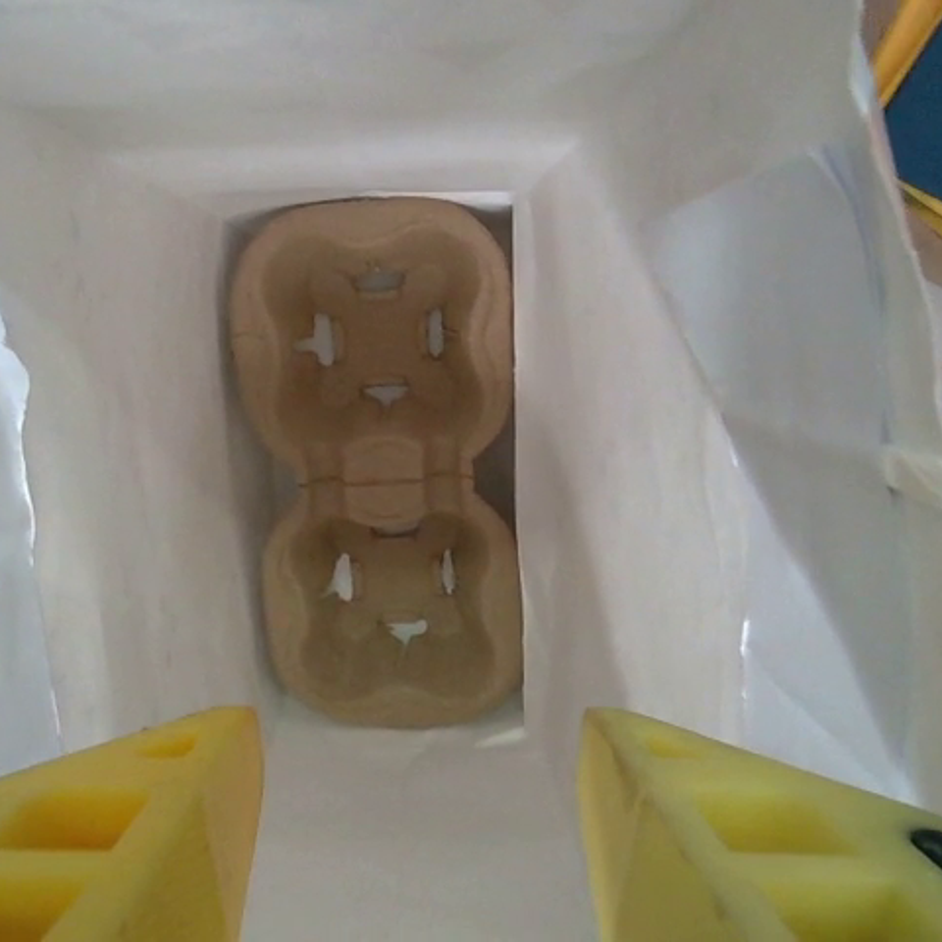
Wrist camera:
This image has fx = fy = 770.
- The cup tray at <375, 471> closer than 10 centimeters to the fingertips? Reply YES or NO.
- NO
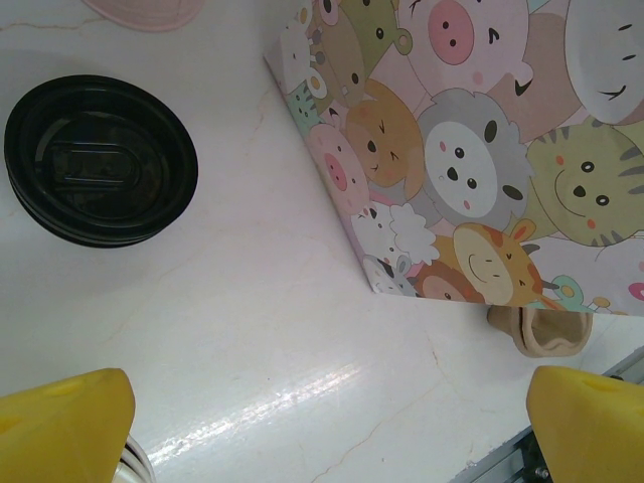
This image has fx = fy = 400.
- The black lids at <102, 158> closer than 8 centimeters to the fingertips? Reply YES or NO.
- NO
